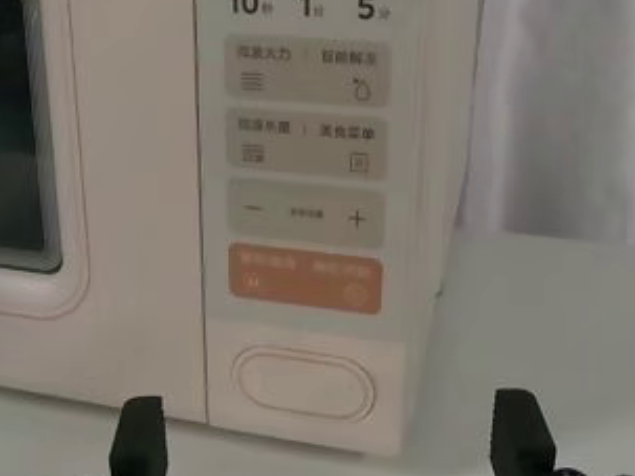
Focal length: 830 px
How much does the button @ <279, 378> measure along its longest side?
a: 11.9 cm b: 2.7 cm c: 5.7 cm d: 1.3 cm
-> c
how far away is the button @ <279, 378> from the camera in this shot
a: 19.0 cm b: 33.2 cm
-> b
